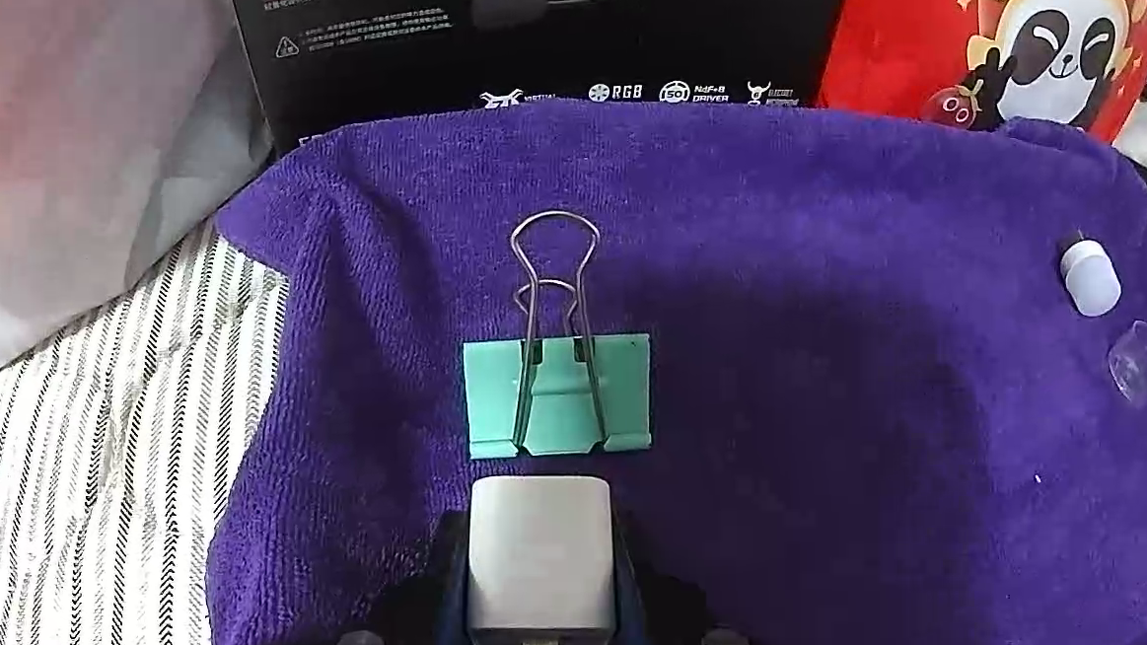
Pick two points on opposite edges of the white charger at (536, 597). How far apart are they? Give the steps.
Physical size ≈ 2.5 cm
Endpoints: (468, 597), (613, 597)
Size in pixels = 613 − 468 = 145 px
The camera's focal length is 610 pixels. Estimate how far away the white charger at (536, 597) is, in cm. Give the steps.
Depth = focal length × physical size / size in pixels = 610 × 2.5 / 145 = 10.5 cm
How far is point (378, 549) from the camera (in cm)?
11.3
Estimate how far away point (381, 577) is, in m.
0.11
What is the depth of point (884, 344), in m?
0.15
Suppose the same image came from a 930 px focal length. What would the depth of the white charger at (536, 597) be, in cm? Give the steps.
Depth = focal length × physical size / size in pixels = 930 × 2.5 / 145 = 16.0 cm
